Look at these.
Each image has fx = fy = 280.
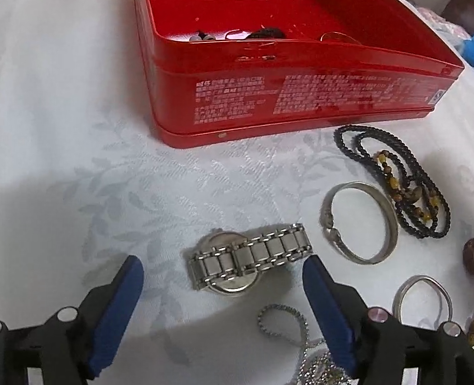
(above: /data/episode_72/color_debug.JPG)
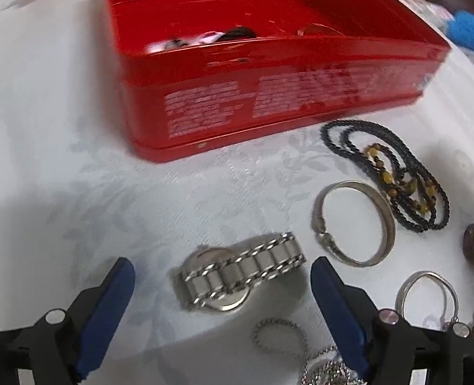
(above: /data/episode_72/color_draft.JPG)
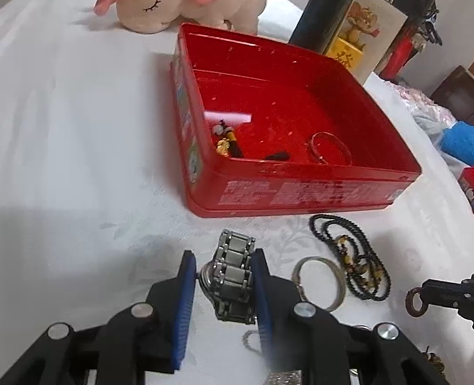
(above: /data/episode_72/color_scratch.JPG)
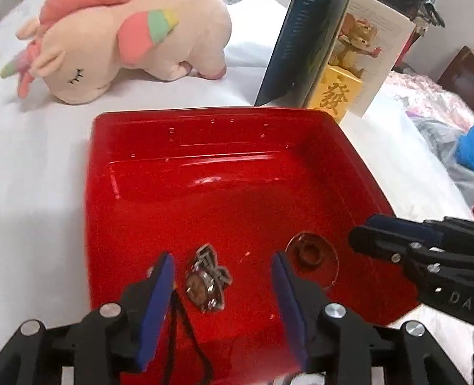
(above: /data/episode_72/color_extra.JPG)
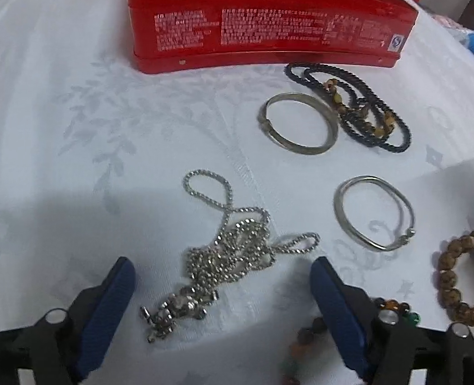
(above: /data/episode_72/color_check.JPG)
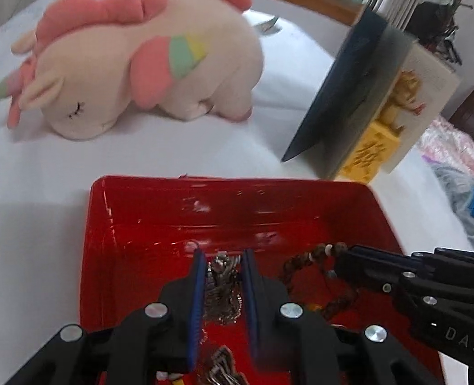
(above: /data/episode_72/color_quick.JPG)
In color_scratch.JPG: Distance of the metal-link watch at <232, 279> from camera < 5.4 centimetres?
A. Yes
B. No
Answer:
B. No
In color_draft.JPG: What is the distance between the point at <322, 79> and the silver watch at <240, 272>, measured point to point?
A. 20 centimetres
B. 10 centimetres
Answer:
B. 10 centimetres
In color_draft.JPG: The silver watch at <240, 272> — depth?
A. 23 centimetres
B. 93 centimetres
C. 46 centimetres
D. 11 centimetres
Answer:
D. 11 centimetres
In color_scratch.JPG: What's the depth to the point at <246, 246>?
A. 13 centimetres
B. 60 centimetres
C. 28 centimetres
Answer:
A. 13 centimetres
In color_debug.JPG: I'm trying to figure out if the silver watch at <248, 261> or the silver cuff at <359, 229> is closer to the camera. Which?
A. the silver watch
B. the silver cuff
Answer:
A. the silver watch
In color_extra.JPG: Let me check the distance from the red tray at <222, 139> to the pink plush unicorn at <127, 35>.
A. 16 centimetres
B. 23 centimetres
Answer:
A. 16 centimetres
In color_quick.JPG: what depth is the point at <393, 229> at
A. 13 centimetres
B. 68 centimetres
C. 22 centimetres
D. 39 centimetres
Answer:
C. 22 centimetres
